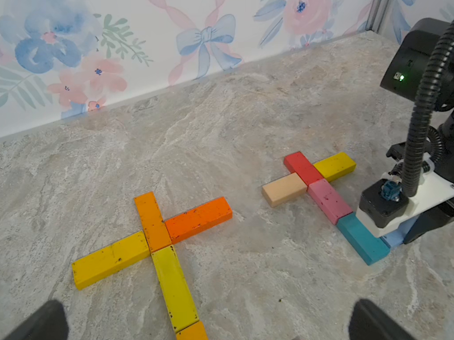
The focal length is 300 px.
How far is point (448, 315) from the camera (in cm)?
32.2
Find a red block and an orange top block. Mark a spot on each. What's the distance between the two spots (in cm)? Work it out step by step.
Red block: at (297, 162), depth: about 46.5 cm
Orange top block: at (194, 221), depth: about 39.5 cm
Offset across the image: about 17.2 cm
Depth offset = 46.5 - 39.5 = 7.0 cm
Distance = sqrt(offset across the image^2 + depth offset^2) = sqrt(17.2^2 + 7.0^2) = 18.6 cm
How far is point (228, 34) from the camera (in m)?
0.667
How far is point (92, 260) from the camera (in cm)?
36.3
